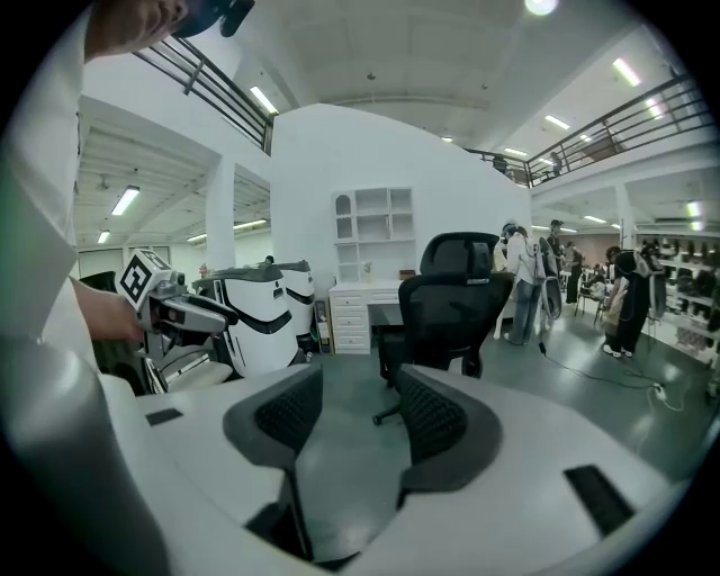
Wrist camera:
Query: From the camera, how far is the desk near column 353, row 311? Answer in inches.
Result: 68.5 inches.
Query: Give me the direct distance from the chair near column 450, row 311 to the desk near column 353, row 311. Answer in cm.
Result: 123.2 centimetres.
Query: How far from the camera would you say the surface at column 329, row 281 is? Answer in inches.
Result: 89.6 inches.
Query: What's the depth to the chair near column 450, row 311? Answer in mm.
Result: 592 millimetres.
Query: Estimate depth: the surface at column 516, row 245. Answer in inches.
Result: 58.9 inches.
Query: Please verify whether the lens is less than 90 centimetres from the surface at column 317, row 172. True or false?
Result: False.
